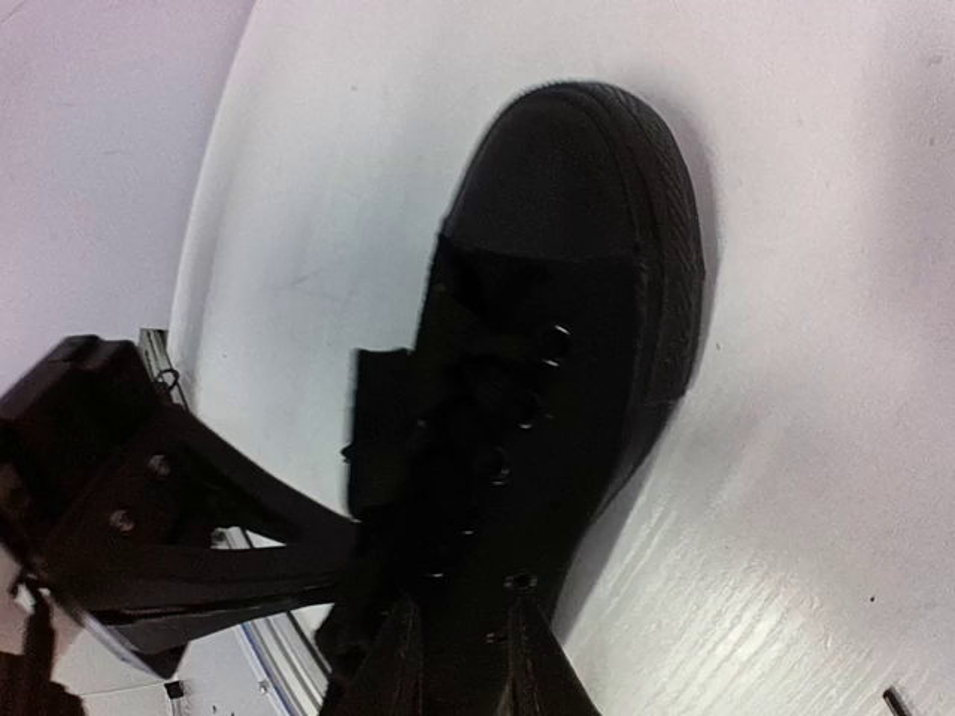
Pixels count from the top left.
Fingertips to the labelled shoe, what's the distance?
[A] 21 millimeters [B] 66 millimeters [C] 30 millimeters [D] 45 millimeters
[D]

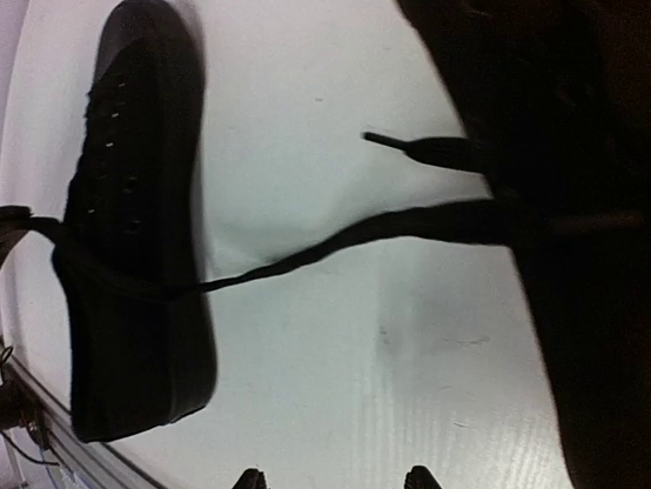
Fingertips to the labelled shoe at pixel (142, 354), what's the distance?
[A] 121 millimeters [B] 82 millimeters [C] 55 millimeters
[A]

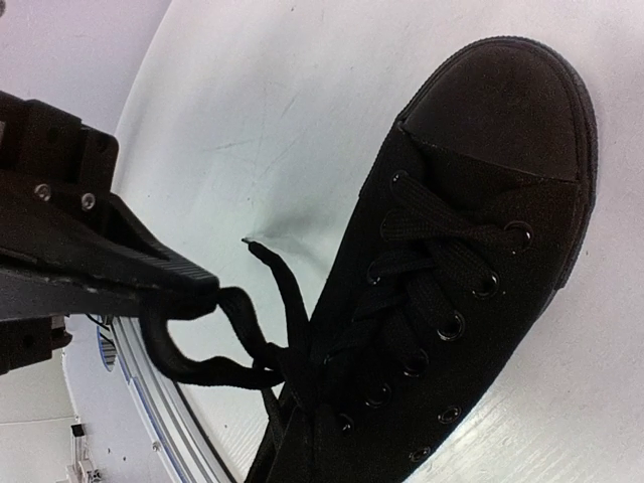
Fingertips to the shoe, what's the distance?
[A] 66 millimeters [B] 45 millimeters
[A]

